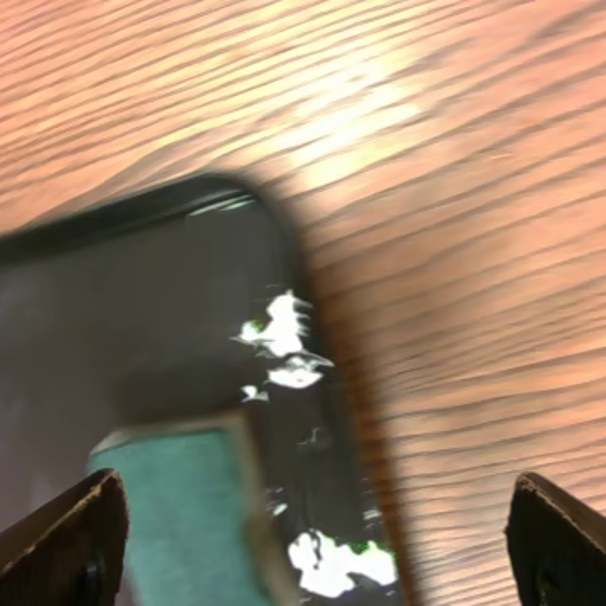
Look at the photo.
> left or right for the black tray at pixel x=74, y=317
left
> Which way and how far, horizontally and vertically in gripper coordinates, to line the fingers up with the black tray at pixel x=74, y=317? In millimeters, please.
98 to the left; 26 down
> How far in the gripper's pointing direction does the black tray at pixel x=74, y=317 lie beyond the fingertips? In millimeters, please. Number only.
125
